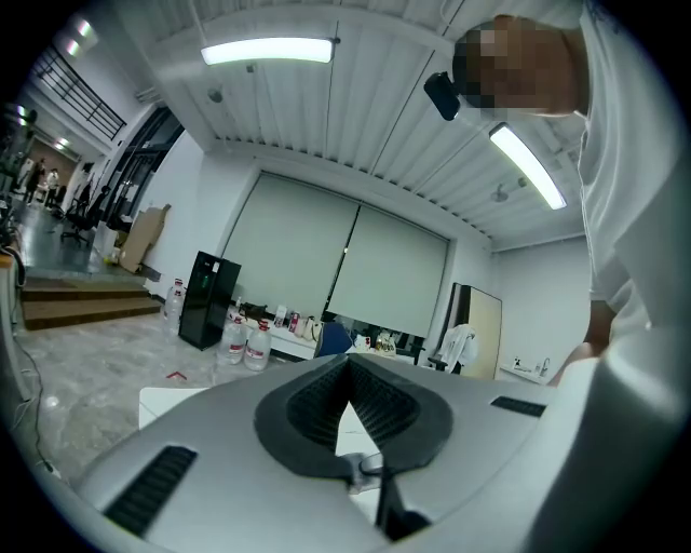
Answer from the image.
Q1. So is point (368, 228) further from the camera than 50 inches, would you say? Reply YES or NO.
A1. YES

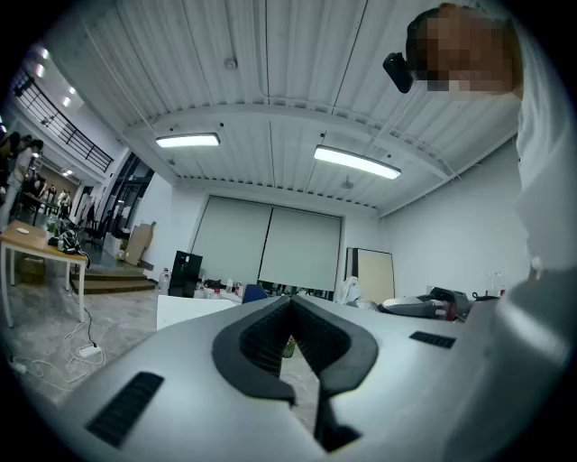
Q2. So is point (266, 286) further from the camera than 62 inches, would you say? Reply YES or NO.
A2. YES

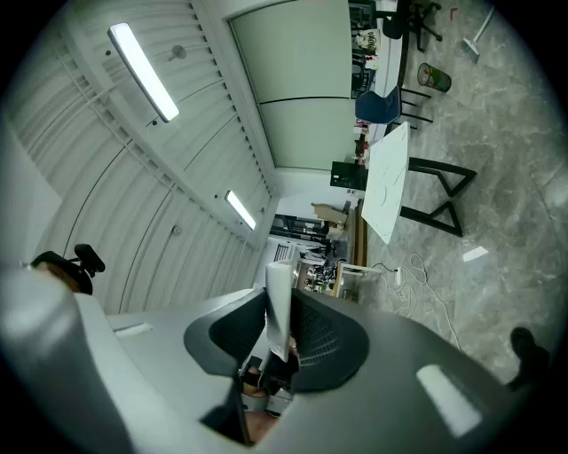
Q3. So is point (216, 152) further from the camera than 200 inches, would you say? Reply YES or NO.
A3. NO

